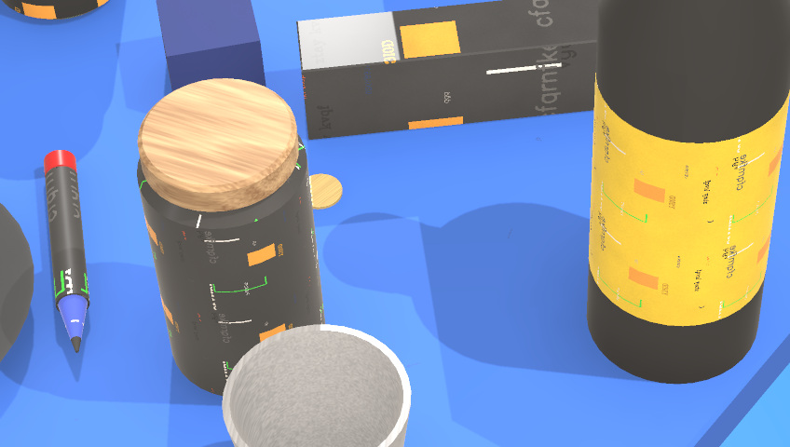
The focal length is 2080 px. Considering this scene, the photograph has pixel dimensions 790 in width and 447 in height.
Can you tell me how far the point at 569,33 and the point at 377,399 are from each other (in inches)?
9.20

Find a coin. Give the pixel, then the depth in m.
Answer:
(324, 191), 0.982 m

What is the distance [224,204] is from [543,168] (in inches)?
8.92

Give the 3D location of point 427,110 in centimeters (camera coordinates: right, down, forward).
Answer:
(1.5, -5.5, 100.0)

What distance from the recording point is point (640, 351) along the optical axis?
2.917ft

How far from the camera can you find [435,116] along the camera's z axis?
3.293 feet

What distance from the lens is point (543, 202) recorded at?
0.973 meters

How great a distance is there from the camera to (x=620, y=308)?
0.877m

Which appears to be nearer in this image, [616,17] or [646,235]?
[616,17]

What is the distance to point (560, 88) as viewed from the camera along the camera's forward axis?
3.275ft

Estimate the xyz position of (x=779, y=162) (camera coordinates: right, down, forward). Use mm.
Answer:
(154, -24, 829)

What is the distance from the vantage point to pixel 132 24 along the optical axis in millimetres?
1069

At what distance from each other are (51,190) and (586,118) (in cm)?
25.9

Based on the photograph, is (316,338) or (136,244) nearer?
(316,338)

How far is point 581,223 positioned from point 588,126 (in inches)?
2.51

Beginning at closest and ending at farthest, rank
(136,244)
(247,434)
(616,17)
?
(616,17) → (247,434) → (136,244)

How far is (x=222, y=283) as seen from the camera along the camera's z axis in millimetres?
840

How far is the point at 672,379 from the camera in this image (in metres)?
0.897

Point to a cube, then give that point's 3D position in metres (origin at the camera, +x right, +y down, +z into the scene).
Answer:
(211, 41), at (-0.088, -0.087, 0.991)
